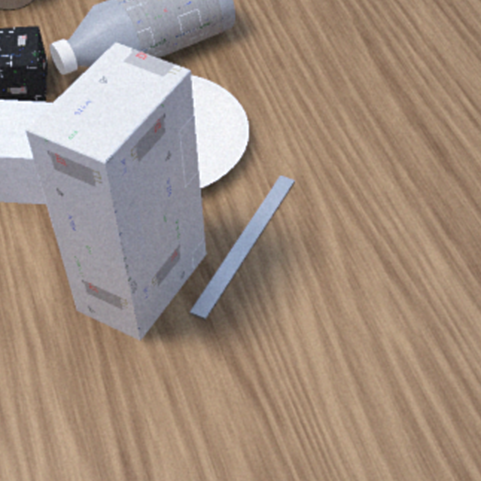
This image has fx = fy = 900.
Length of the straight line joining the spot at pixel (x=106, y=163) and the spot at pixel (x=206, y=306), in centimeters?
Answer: roughly 20 centimeters
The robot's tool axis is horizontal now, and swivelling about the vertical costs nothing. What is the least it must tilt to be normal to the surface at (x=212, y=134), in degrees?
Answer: roughly 90 degrees
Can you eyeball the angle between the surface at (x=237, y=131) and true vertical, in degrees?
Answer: roughly 60 degrees
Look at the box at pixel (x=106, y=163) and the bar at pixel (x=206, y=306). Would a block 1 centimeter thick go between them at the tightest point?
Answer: yes
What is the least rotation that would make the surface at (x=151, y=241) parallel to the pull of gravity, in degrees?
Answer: roughly 0 degrees
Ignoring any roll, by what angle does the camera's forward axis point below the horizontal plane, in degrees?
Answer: roughly 50 degrees
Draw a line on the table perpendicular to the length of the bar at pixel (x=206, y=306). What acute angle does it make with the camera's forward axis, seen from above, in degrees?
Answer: roughly 63 degrees
